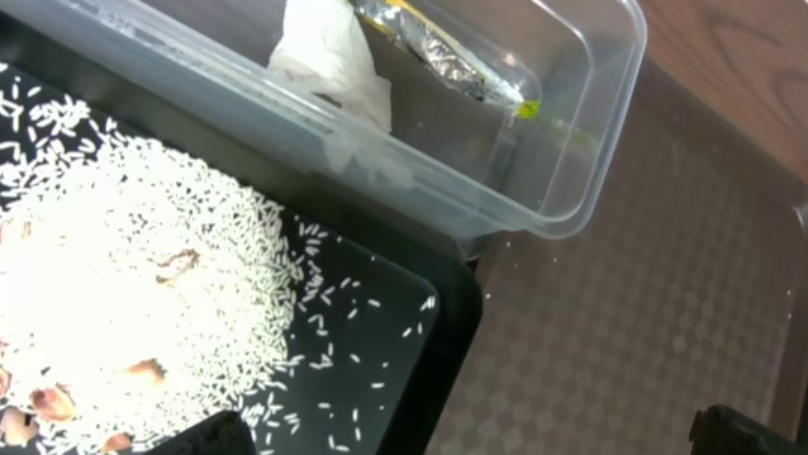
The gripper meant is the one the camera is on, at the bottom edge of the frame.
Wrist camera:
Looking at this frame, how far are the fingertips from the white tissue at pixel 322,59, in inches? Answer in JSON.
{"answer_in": 8.6}

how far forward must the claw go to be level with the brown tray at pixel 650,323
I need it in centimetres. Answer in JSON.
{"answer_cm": 22.9}

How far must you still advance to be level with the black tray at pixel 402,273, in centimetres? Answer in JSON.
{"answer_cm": 18.1}

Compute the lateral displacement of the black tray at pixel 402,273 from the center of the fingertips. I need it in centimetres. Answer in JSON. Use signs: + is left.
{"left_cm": 3.8}

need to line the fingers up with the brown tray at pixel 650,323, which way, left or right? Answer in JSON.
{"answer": "right"}

